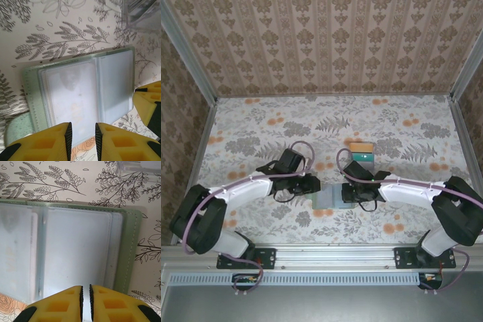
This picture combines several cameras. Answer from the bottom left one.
Lining my fingers up with the pale card located at (10, 252) takes a sideways move of 7.7 centimeters left.
In the gripper's forward direction, the gap from the tips to the pale card located at (10, 252) measures 4.7 centimeters.
